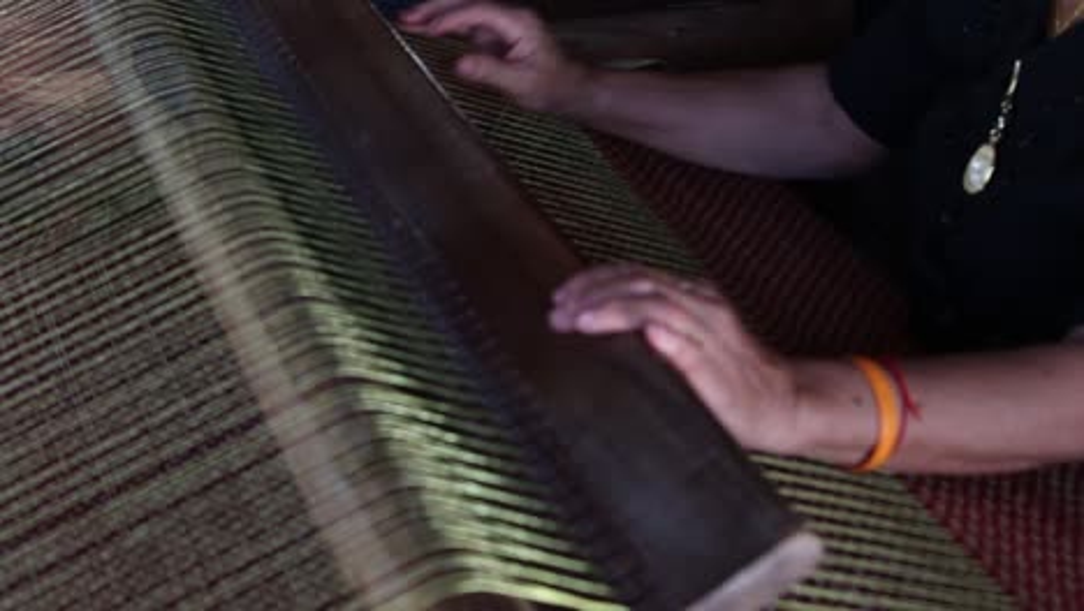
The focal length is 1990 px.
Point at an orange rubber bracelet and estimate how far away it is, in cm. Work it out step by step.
Pixel: (883, 415)
Endpoints: (872, 359), (883, 464)
Size in pixels = √((883 - 872)² + (464 - 359)²) = 106 px
Actual size ≈ 6.0 cm
Distance = focal length · actual size / size in pixels = 1990 · 6.0 / 106 = 112.6 cm
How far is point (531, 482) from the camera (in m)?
1.00
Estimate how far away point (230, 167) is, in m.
1.20
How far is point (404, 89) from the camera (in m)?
1.16
